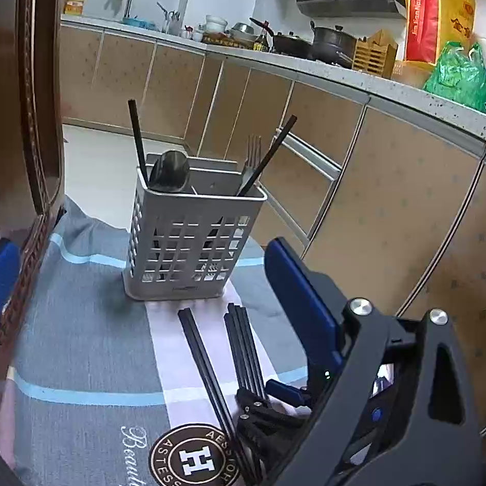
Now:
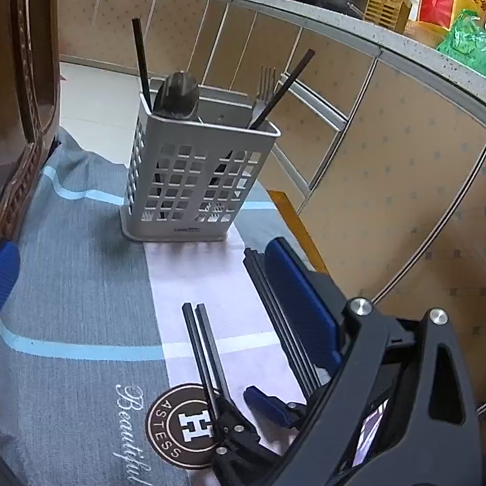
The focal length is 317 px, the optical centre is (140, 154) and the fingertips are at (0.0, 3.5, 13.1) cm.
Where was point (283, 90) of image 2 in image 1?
[275, 147]
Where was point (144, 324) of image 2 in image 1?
[145, 373]
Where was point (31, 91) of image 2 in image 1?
[39, 169]
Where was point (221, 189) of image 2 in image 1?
[214, 251]
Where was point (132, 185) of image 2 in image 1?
[133, 250]
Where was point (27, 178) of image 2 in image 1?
[37, 246]
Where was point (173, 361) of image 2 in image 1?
[174, 405]
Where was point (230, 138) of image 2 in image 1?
[220, 206]
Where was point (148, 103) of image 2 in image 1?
[145, 178]
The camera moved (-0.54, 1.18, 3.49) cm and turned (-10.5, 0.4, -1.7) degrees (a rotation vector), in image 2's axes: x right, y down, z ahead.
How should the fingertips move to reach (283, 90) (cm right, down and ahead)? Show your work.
Same point in image 1: (275, 147)
Lens distortion: too large to triangulate
Estimated depth ≈ 31.9 cm
Right of the camera ≈ 15.7 cm
Down from the camera ≈ -7.0 cm
Offset = (right, down, depth) - fingertips = (15.7, -7.0, 31.9) - (0.0, 3.5, 13.1) = (15.7, -10.5, 18.8) cm
Between the fingers? no
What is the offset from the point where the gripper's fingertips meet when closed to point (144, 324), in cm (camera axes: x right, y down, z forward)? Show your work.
Same point in image 1: (145, 373)
Lens distortion: too large to triangulate
Estimated depth ≈ 26.0 cm
Right of the camera ≈ 0.3 cm
Down from the camera ≈ 15.6 cm
Offset = (right, down, depth) - fingertips = (0.3, 15.6, 26.0) - (0.0, 3.5, 13.1) = (0.3, 12.1, 12.9) cm
Between the fingers? no
